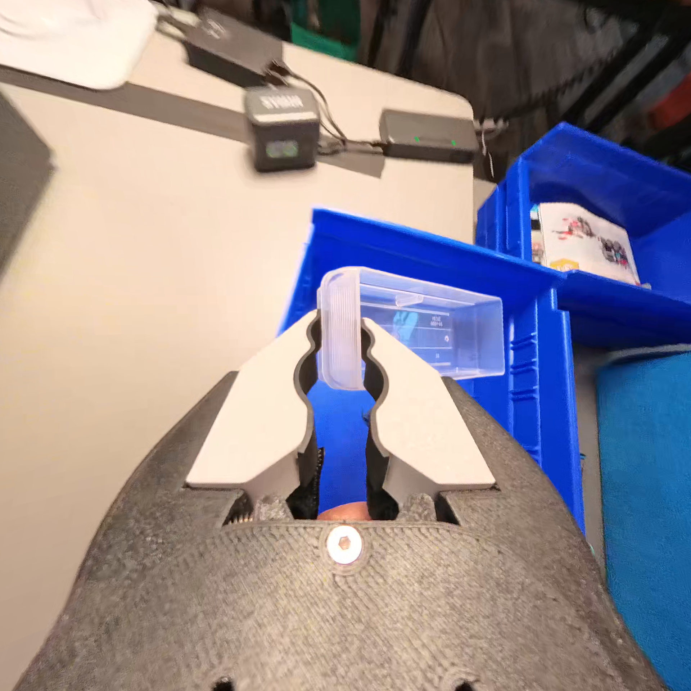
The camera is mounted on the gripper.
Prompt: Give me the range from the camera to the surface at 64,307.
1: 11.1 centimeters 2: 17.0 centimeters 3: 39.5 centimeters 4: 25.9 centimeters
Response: 4: 25.9 centimeters

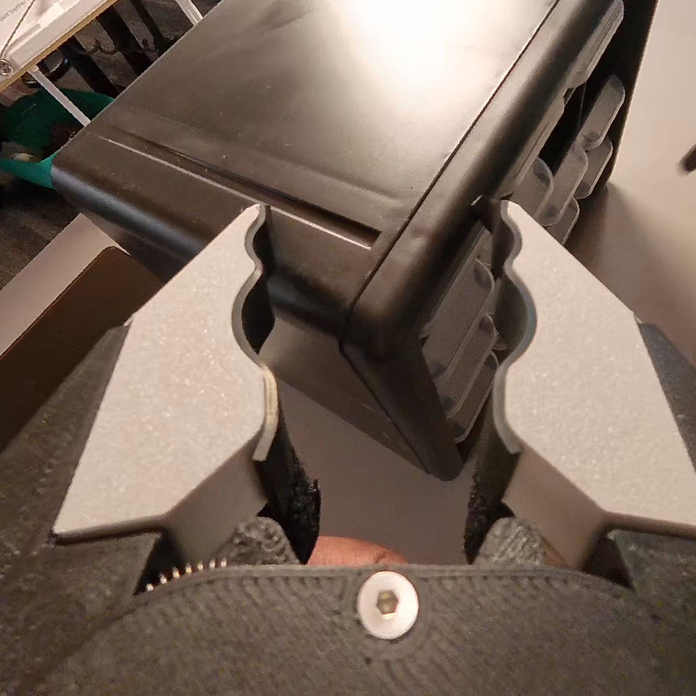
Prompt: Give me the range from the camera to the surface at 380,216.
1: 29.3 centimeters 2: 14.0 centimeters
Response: 2: 14.0 centimeters

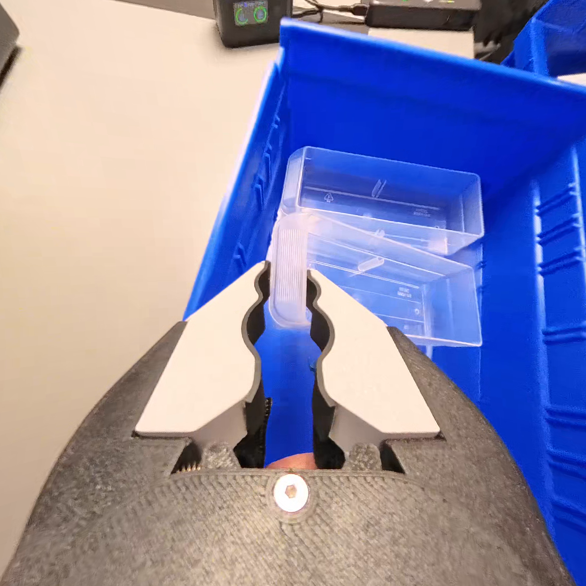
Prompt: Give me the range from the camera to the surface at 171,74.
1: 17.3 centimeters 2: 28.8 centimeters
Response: 2: 28.8 centimeters

